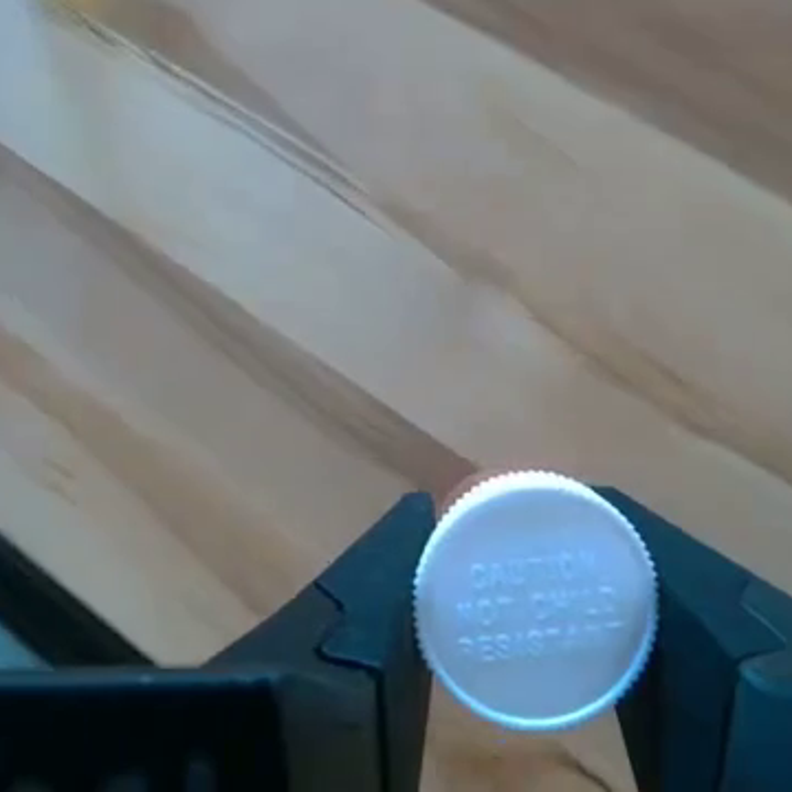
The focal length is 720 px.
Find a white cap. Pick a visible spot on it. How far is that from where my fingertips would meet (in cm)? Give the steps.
Where the fingertips would meet: pixel (517, 520), depth ≈ 10.9 cm
White cap: pixel (535, 575), depth ≈ 7.6 cm
Forward = object depth - fingertip depth = 7.6 - 10.9 = -3.3 cm
Right of the fingertips ≈ -0.1 cm
Down from the fingertips ≈ 0.0 cm
Total distance = sqrt(forward^2 + right^2 + down^2) = sqrt((-3.3)^2 + (-0.1)^2 + 0.0^2) = 3.3 cm
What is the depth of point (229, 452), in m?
0.189
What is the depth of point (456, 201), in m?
0.174
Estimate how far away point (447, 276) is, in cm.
17.5
